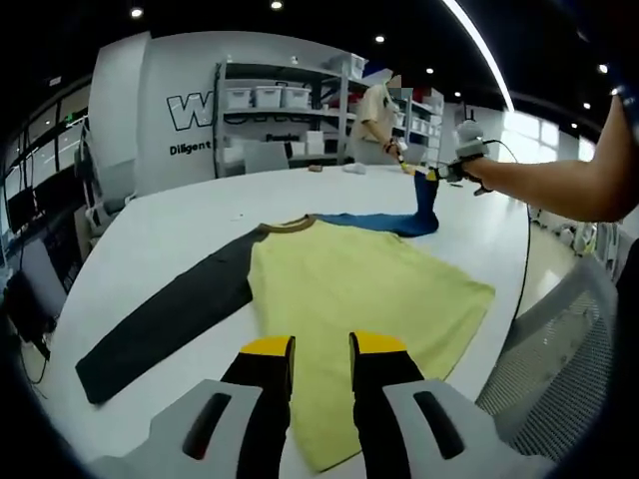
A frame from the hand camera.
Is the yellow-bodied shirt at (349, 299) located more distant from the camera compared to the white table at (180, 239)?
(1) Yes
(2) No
(2)
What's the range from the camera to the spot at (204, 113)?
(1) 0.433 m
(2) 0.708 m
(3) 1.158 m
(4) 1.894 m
(4)
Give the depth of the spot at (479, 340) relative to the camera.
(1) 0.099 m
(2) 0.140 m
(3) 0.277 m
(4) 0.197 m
(4)
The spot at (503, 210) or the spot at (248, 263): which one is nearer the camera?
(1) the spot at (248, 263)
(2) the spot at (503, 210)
(1)
